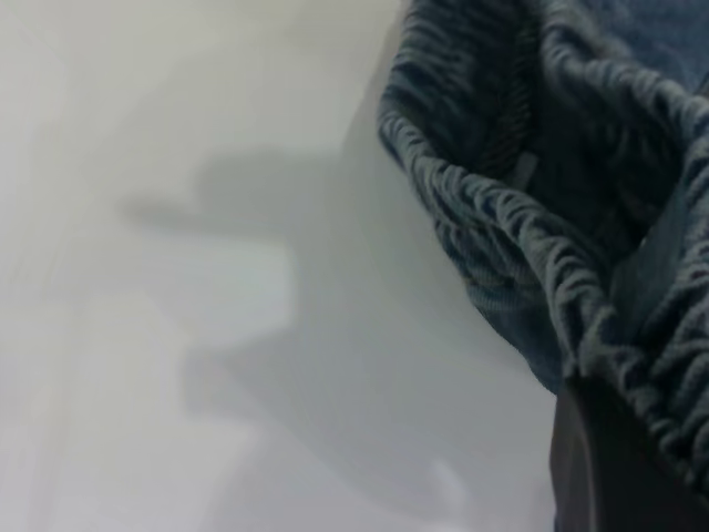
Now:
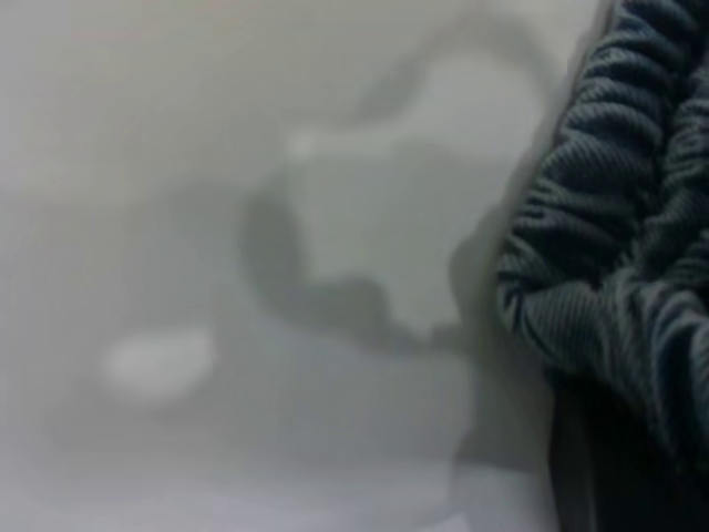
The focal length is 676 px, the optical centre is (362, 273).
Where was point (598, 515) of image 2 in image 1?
on the gripper
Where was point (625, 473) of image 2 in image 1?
on the gripper
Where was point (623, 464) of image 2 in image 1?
on the gripper
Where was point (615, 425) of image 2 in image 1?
on the gripper
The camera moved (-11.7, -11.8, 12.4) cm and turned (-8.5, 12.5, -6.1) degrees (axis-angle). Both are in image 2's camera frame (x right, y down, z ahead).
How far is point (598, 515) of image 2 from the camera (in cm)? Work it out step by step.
Same point in image 1: it moves with the camera, so can't triangulate
Depth by eye ~ 8.5 cm
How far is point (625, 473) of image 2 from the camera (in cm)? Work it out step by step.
Same point in image 1: it moves with the camera, so can't triangulate
Depth by eye ~ 9.4 cm
